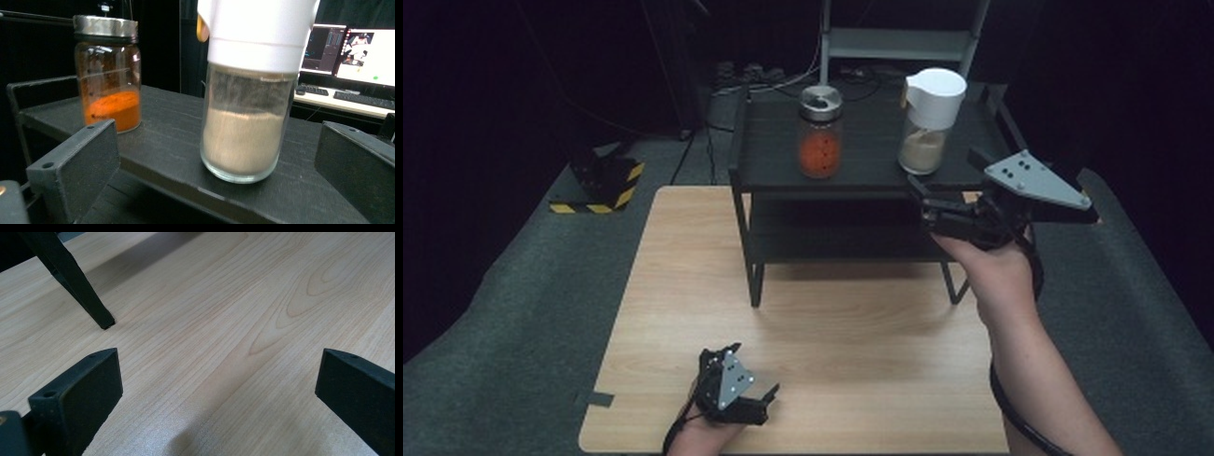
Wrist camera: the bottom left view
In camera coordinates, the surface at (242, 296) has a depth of 19.1 cm.
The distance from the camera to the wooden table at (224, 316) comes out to 17.8 cm.
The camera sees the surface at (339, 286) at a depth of 17.5 cm.
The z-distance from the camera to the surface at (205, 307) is 19.2 cm.
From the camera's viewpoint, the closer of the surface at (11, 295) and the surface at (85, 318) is the surface at (85, 318).
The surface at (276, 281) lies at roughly 19.7 cm from the camera.
